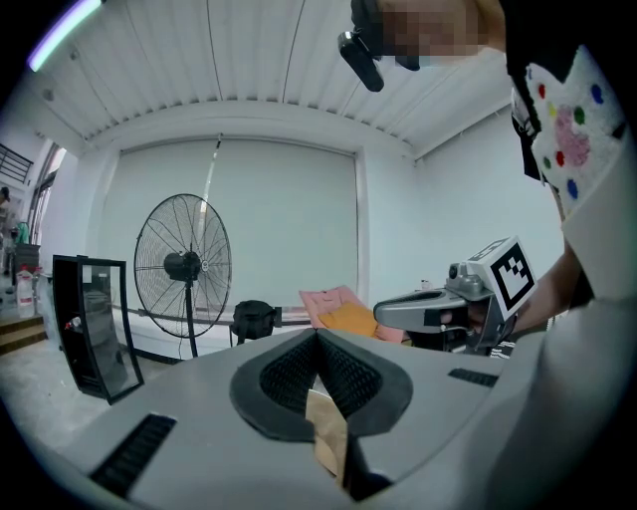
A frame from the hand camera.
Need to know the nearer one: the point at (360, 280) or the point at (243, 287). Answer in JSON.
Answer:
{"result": "point at (243, 287)"}
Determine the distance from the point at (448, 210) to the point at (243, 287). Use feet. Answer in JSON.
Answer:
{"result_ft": 8.5}
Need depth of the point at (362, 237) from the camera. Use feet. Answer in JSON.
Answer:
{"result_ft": 5.6}
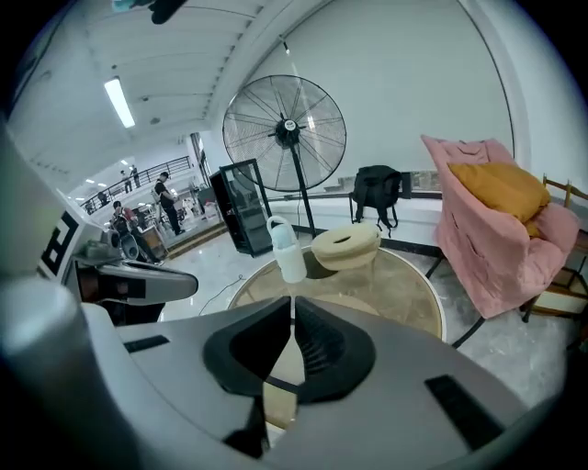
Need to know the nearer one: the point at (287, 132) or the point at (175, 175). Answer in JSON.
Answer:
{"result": "point at (287, 132)"}
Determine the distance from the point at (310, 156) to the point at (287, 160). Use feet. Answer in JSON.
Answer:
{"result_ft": 0.5}
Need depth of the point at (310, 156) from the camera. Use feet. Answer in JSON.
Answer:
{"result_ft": 2.7}
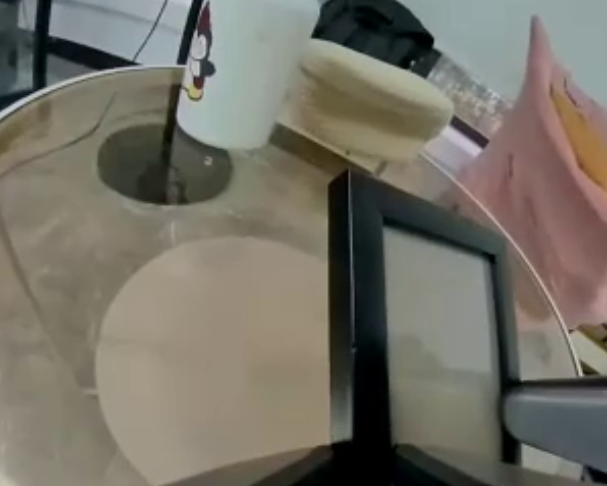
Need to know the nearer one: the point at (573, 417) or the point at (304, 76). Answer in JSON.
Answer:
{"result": "point at (573, 417)"}
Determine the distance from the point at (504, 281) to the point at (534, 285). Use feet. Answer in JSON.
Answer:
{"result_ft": 1.0}
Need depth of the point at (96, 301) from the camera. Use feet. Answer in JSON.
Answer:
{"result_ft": 0.6}
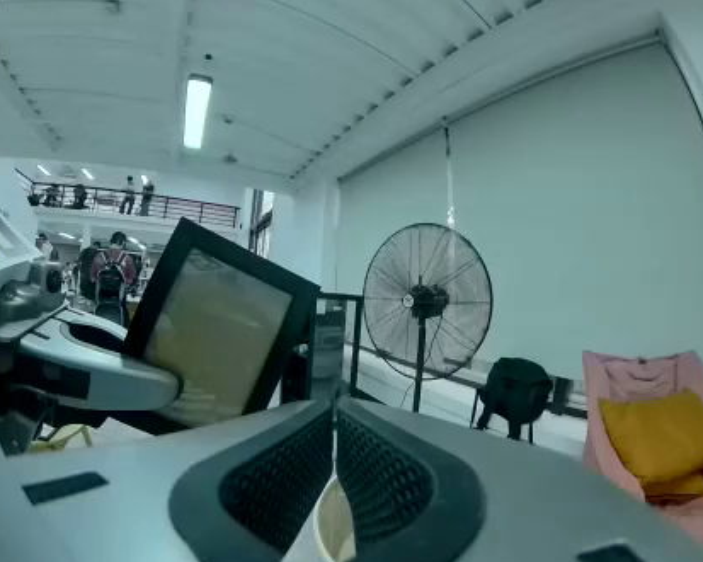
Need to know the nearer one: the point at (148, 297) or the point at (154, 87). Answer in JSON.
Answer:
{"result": "point at (148, 297)"}
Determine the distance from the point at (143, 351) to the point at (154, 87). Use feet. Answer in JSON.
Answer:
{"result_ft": 10.1}
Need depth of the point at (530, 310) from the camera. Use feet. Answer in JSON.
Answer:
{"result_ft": 4.7}
